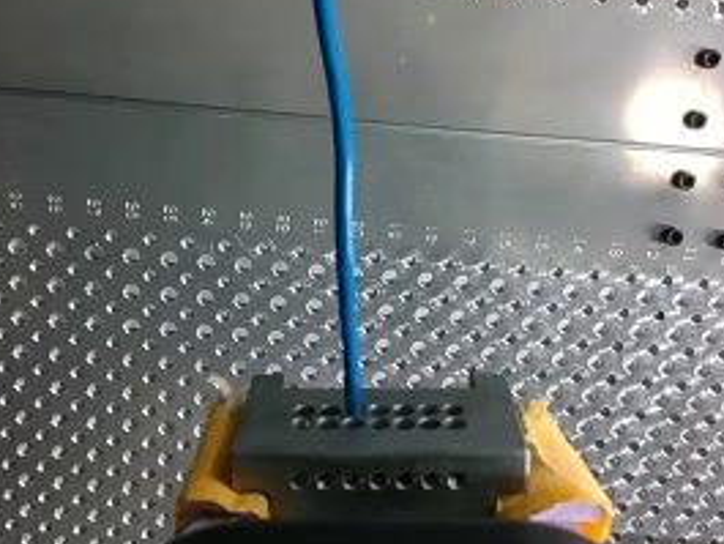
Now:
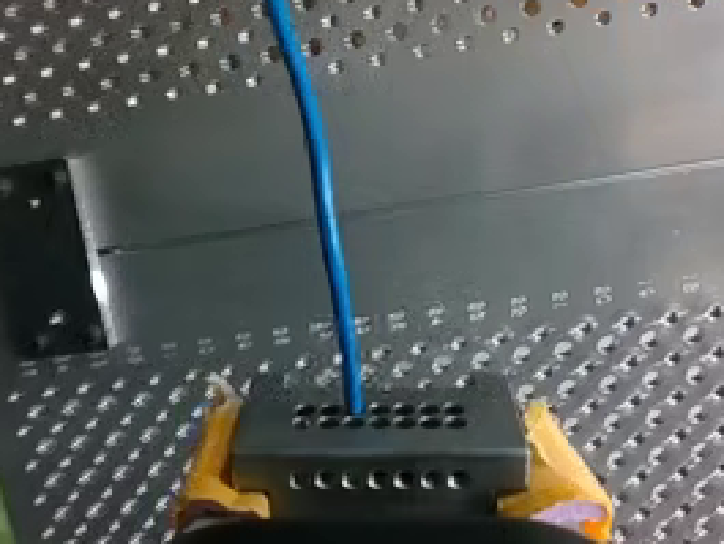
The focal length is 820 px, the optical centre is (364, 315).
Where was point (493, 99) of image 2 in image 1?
[292, 22]
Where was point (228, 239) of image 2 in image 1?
[16, 95]
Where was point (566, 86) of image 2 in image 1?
[359, 26]
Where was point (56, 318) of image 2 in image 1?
out of view
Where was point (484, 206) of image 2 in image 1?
[269, 120]
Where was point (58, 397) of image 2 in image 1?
out of view
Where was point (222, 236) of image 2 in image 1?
[10, 91]
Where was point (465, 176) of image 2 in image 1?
[256, 87]
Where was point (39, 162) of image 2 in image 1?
out of view
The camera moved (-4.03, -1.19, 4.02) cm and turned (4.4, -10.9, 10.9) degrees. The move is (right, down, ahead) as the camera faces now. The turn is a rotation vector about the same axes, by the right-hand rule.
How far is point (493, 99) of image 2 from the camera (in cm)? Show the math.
In image 1: (292, 22)
Lens distortion: small
Corrected for the turn = (292, 22) rotated by (-4.4, 10.9, -10.9) degrees = (401, 96)
Shift in x = 401 - 493 = -92 px
Pixels from centre = 401 - 364 = 37 px
Depth = (focal length * move right - pixels from centre * move ahead) / shift = (820 * (-4.03) - 37 * 4.02) / (-92) = (-3304.6 - 148.74) / (-92) = -3453.34 / (-92) = 37.5 cm
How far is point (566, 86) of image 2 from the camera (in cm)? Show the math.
In image 1: (359, 26)
Lens distortion: small
Corrected for the turn = (359, 26) rotated by (-4.4, 10.9, -10.9) degrees = (466, 83)
Shift in x = 466 - 566 = -100 px
Pixels from centre = 466 - 364 = 102 px
Depth = (focal length * move right - pixels from centre * move ahead) / shift = (820 * (-4.03) - 102 * 4.02) / (-100) = (-3304.6 - 410.04) / (-100) = -3714.64 / (-100) = 37.1 cm
